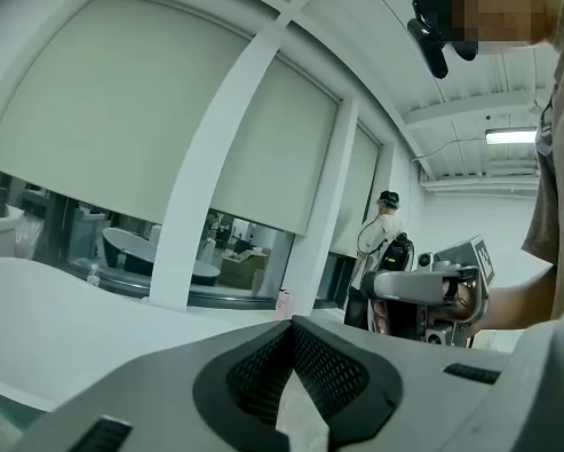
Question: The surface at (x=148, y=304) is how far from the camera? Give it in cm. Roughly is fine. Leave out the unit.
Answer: 69

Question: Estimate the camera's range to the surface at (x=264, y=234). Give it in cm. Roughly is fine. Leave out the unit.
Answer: 137

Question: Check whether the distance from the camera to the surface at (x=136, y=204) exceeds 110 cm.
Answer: No.

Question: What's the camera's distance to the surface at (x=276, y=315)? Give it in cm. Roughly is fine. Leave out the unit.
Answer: 119

